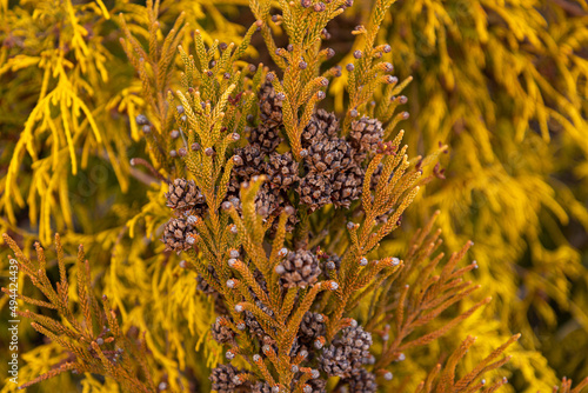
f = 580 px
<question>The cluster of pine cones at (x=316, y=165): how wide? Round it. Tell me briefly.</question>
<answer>Close to 0.03m.</answer>
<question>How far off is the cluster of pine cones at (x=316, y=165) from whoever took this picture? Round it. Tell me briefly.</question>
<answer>Estimated at 0.13m.</answer>
